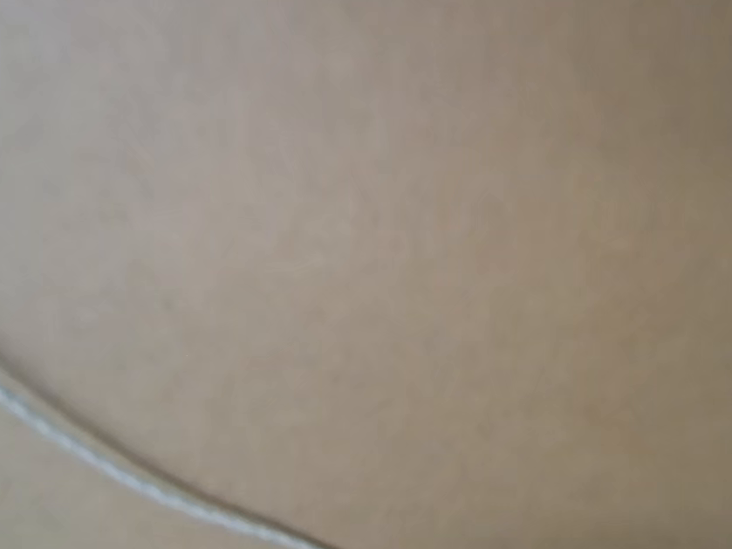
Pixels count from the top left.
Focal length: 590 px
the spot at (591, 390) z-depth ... 2.6 in
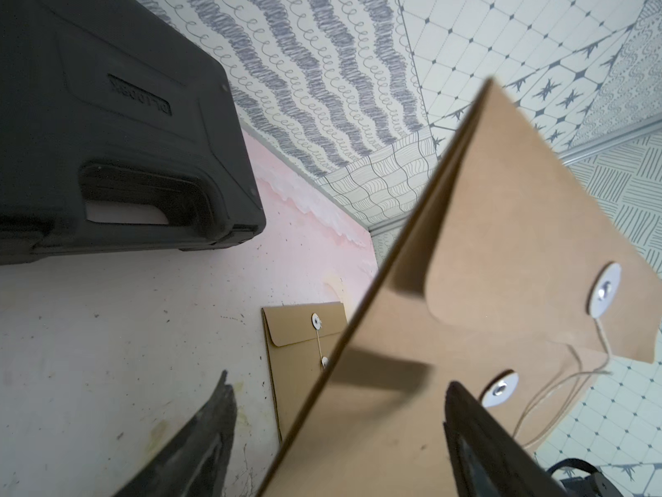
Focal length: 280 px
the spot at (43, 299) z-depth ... 6.9 in
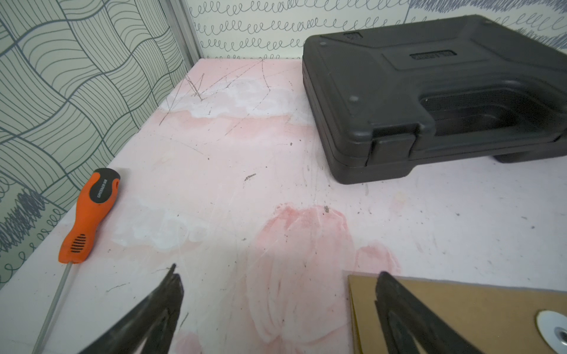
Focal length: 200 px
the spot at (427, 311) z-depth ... 2.7 in
